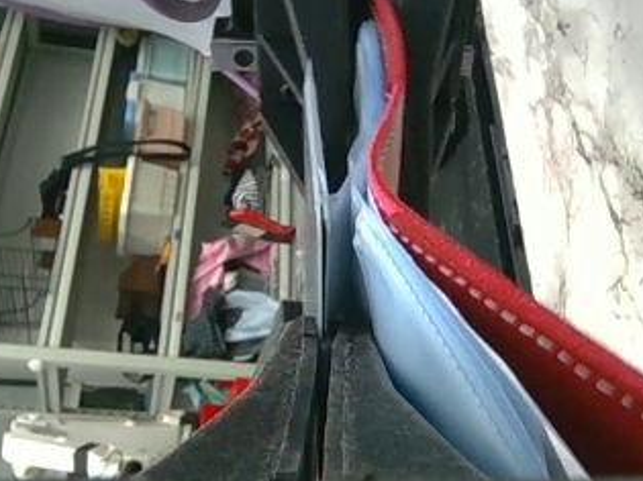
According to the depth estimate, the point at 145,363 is 2.2 meters from the camera.
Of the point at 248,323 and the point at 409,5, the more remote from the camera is the point at 248,323.
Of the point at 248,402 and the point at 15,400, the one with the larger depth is the point at 15,400.
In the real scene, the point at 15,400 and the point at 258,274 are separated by 0.8 meters, point to point.
